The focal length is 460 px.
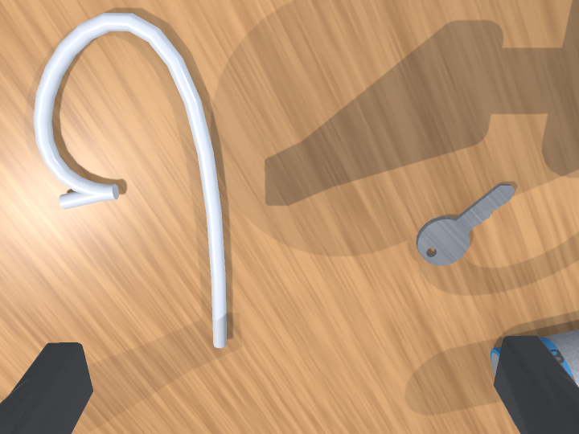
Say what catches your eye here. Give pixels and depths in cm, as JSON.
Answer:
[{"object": "key", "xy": [458, 228], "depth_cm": 17.5}]

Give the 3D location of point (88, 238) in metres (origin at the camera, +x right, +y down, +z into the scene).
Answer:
(-0.080, 0.008, 0.183)

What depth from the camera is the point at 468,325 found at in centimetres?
19.4

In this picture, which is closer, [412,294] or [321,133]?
[321,133]

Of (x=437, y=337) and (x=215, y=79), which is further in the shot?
(x=437, y=337)

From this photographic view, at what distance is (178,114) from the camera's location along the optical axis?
16.4 cm

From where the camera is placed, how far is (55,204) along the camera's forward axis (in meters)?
0.178

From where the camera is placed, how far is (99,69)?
0.158 metres

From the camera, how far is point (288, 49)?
155mm

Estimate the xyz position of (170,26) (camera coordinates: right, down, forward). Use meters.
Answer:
(-0.039, -0.063, 0.153)

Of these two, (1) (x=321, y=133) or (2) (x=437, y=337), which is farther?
(2) (x=437, y=337)

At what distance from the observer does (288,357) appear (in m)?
0.203

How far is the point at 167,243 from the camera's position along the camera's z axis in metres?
0.183

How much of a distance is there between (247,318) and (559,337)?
0.126 metres

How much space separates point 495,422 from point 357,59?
0.579 ft

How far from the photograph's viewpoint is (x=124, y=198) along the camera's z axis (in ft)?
0.578

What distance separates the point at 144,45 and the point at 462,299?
0.156 meters

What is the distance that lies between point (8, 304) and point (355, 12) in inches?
7.13
